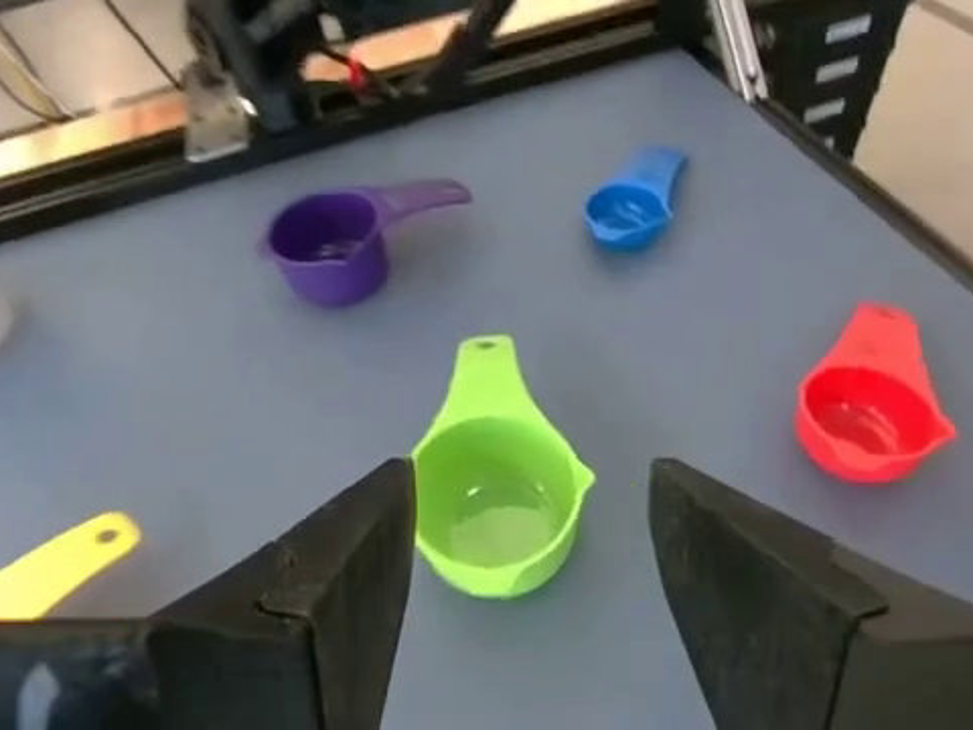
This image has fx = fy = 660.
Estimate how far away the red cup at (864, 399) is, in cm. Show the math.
True size: about 7.8 cm
Opposite edges: (841, 338), (895, 480)
Size in the image = sqrt((895 - 841)^2 + (480 - 338)^2) = 152 px
Depth = focal length * true size / size in the image = 660 * 7.8 / 152 = 33.9 cm
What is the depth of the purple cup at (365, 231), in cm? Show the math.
True size: about 14.0 cm
Opposite edges: (283, 273), (461, 184)
Size in the image = sqrt((461 - 283)^2 + (273 - 184)^2) = 199 px
Depth = focal length * true size / size in the image = 660 * 14.0 / 199 = 46.4 cm
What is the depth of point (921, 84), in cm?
204.8
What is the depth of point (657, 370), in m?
0.380
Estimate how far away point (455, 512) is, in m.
0.336
